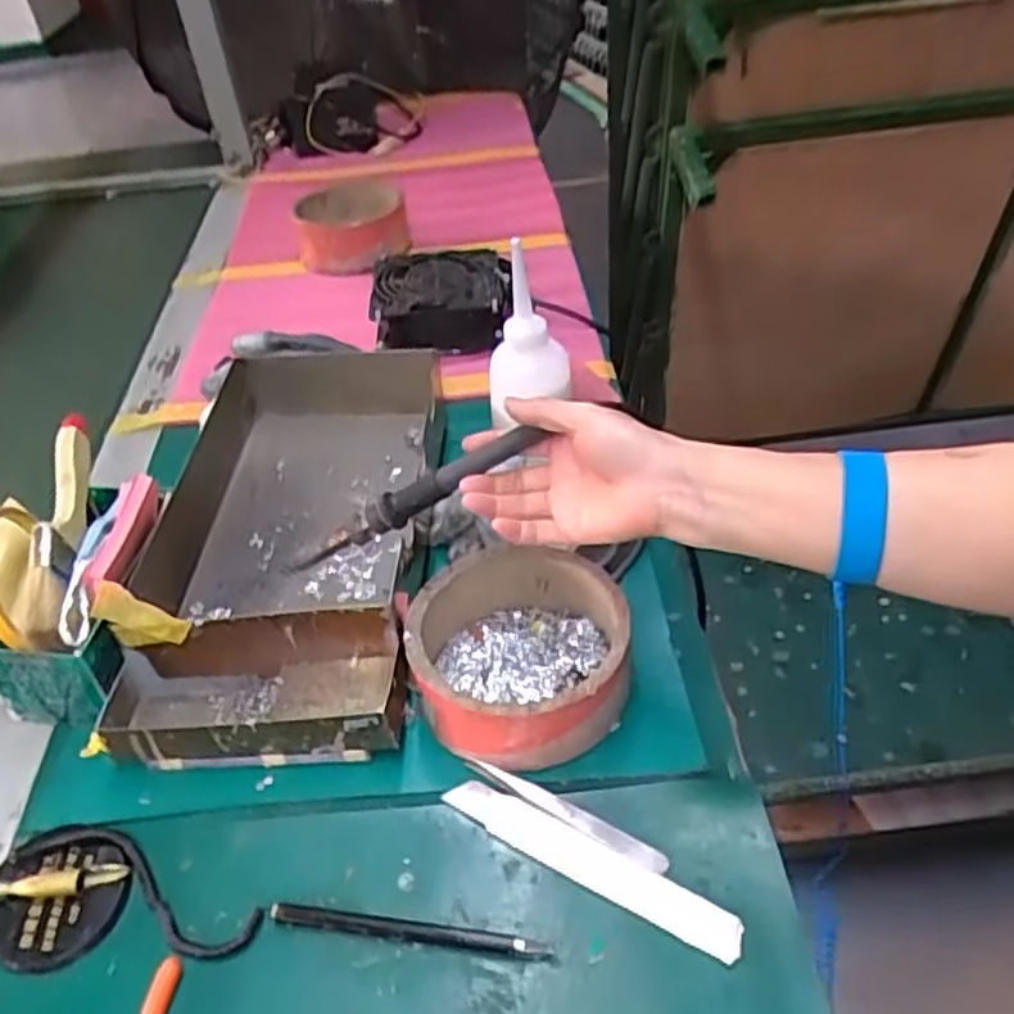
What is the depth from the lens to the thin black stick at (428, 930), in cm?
40.6
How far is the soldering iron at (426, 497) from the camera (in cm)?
49.8
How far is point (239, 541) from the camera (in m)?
0.548
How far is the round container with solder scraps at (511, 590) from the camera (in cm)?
49.1
